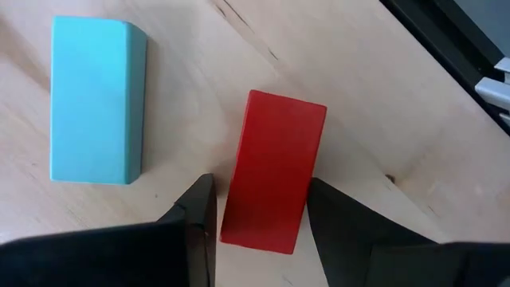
Query: Moving the red block at <275, 171> toward the teal block at <96, 99>: up or down, as seen in the picture?
Result: up
Query: With an aperture of 4 centimetres, is the gripper too narrow for the red block at <275, 171>? (Y/N)
Result: N
Query: Seen from the wrist camera, is moving the red block at <275, 171> toward the teal block at <96, 99> a move to the right or to the left?
Result: left
